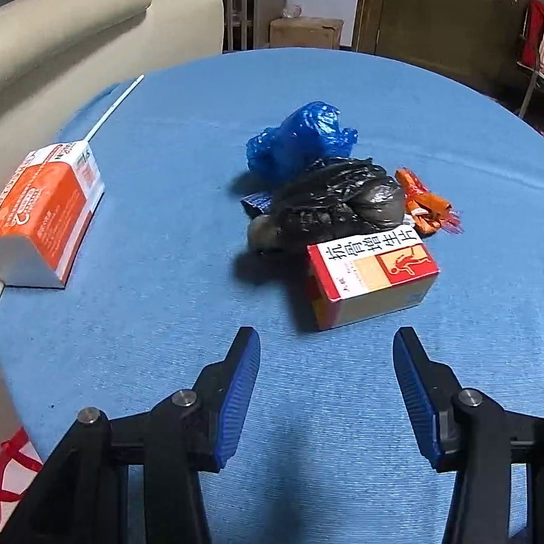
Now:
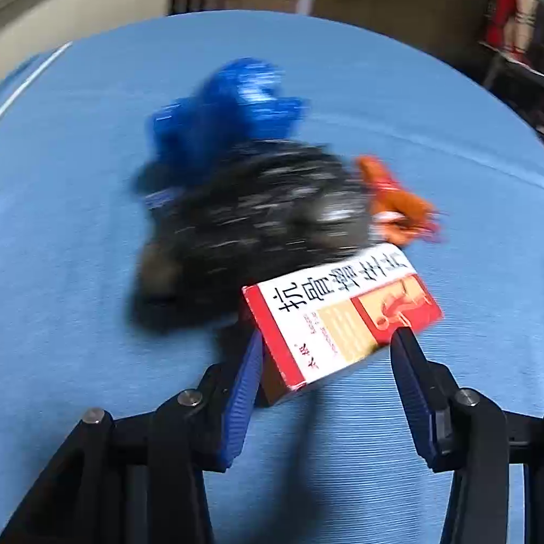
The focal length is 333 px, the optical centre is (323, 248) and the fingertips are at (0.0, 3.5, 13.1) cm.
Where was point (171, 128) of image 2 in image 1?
[264, 149]
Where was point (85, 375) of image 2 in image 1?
[197, 312]
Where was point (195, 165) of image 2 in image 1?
[284, 175]
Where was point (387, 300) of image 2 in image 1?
[400, 257]
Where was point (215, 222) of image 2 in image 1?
[303, 203]
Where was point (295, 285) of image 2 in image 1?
[340, 246]
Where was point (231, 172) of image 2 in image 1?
[312, 175]
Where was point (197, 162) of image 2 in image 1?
[285, 173]
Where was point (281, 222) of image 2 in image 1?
[343, 204]
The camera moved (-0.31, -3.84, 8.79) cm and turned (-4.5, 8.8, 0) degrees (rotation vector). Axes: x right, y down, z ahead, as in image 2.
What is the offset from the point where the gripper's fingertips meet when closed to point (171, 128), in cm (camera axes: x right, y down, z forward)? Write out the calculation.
Match in image 1: (264, 149)
Lens distortion: too large to triangulate
Depth by eye: about 19.4 cm
Right of the camera: about -10.1 cm
Down from the camera: about -8.0 cm
Offset = (right, down, depth) - fingertips = (-10.1, -8.0, 19.4) - (0.0, 3.5, 13.1) = (-10.1, -11.5, 6.3) cm
Is that point where the fingertips would close? no
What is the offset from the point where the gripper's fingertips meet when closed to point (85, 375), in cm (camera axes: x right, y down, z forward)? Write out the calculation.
Match in image 1: (197, 312)
Lens distortion: too large to triangulate
Depth by eye: about 13.8 cm
Right of the camera: about -13.0 cm
Down from the camera: about 6.9 cm
Offset = (right, down, depth) - fingertips = (-13.0, 6.9, 13.8) - (0.0, 3.5, 13.1) = (-13.0, 3.4, 0.7) cm
Is that point where the fingertips would close? no
